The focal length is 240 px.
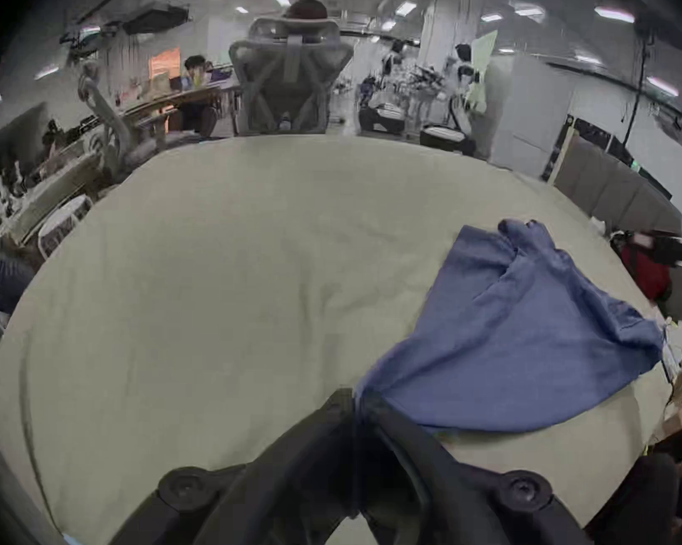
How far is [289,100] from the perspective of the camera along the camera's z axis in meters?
0.929

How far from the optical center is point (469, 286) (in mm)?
273

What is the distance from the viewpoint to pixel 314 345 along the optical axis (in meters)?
0.216

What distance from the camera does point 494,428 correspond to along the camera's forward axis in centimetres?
13.7

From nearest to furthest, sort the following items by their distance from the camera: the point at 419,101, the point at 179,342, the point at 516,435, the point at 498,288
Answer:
the point at 516,435
the point at 179,342
the point at 498,288
the point at 419,101

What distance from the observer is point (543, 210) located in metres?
0.585

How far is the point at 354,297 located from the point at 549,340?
23.7cm

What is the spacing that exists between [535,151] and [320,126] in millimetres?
3050

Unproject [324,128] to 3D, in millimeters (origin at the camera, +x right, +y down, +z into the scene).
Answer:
(-100, -828, 1209)

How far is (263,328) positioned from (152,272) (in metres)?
0.205

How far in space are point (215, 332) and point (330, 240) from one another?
195 mm

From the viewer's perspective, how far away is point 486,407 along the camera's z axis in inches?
5.65

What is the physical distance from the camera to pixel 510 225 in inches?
14.79

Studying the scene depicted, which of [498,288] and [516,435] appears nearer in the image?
[516,435]

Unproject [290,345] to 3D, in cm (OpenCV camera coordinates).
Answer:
(-4.9, 6.8, 21.4)

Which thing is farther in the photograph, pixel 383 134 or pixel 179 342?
pixel 383 134

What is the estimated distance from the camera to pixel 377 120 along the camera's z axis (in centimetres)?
303.7

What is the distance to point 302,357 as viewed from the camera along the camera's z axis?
20.5 cm

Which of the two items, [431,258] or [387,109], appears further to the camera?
[387,109]

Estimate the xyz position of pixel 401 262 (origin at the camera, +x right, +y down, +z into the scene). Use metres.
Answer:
(0.082, -0.014, 0.314)

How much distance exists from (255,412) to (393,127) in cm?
380.6

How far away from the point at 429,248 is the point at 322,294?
0.606 ft

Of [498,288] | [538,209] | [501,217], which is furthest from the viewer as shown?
[538,209]
